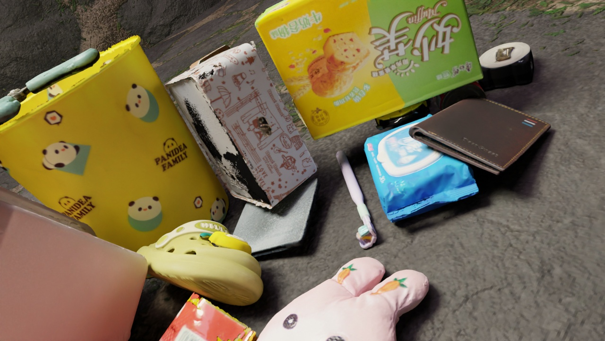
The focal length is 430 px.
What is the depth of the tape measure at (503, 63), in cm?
56.2
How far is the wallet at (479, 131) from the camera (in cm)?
43.8
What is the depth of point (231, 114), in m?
0.521
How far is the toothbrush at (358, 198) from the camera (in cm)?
51.2
